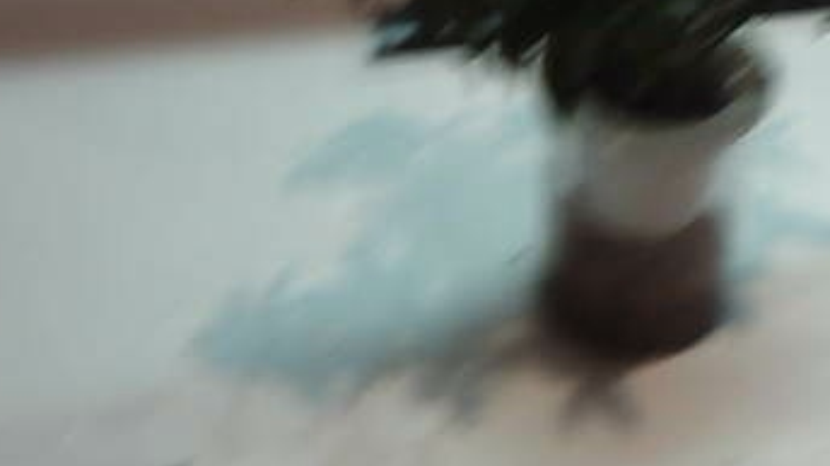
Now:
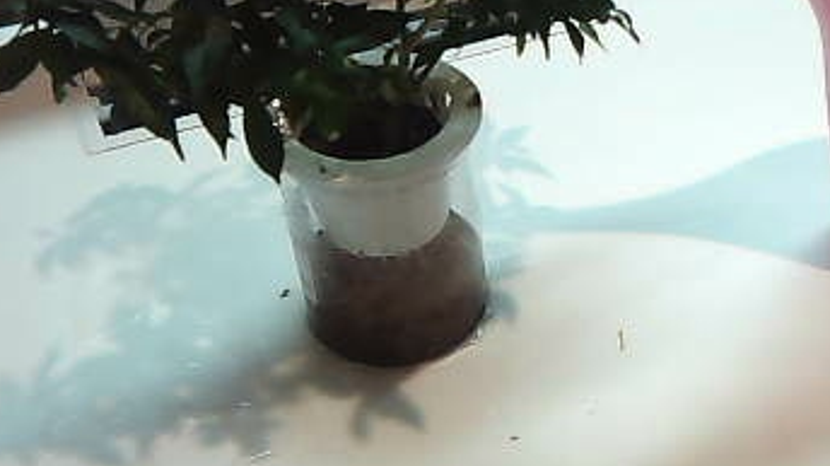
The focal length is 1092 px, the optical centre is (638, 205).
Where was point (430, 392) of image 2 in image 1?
[647, 394]
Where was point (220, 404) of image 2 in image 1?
[436, 362]
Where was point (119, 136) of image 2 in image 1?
[379, 65]
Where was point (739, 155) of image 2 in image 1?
out of view
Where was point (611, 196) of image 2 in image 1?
out of view
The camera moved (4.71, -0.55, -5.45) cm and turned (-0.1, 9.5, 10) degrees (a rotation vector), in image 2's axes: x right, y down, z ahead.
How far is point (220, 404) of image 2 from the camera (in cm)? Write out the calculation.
Match in image 1: (436, 362)
Lens distortion: small
With the camera's turn undone = (436, 362) rotated by (0.1, -9.5, -10) degrees = (274, 417)
Parallax in x = 274 - 220 = 54 px
Pixels from centre = 274 - 638 = -364 px
Depth = (focal length * move right - pixels from centre * move ahead) / parallax = (1092 * 4.71 - (-364) * (-5.45)) / 54 = (5143.32 - 1983.8) / 54 = 3159.52 / 54 = 58.5 cm
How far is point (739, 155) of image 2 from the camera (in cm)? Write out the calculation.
Match in image 1: out of view, so can't triangulate
Estimated depth ≈ 75.7 cm
